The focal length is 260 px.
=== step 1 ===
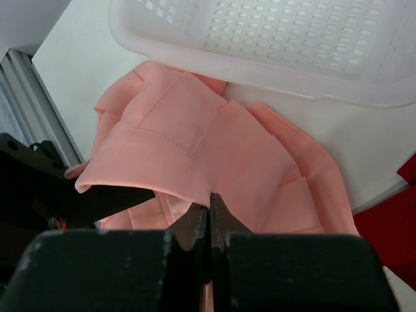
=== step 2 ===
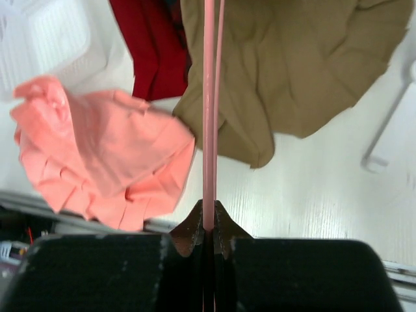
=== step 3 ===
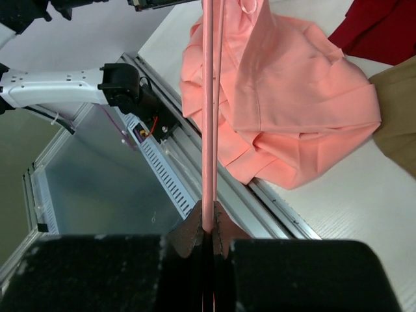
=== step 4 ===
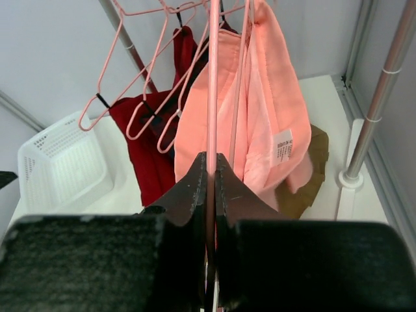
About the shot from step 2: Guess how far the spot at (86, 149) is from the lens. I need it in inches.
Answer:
The spot at (86, 149) sits about 18.9 inches away.
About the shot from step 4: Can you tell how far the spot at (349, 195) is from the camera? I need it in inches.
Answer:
I'd estimate 24.5 inches.
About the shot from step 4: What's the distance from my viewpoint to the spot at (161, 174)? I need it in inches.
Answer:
That's 25.2 inches.
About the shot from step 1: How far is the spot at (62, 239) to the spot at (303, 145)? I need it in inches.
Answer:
Close to 9.7 inches.
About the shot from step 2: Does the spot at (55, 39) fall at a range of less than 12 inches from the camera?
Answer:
no
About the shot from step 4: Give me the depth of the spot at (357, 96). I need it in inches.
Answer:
The depth is 29.5 inches.
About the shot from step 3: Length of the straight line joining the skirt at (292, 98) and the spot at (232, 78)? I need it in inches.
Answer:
I'd say 4.7 inches.
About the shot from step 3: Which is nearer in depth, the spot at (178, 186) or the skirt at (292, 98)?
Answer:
The skirt at (292, 98), by the look of it.
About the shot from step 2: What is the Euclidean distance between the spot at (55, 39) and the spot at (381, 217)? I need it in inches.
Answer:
Close to 32.4 inches.
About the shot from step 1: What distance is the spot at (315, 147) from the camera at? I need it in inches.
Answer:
Roughly 9.7 inches.
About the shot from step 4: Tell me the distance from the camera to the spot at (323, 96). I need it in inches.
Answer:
I'd say 33.1 inches.
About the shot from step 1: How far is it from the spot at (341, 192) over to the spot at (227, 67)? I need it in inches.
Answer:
Close to 6.0 inches.
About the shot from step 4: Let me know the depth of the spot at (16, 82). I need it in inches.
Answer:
It's roughly 29.3 inches from the lens.
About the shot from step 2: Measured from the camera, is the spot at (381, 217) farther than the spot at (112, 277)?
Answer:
yes
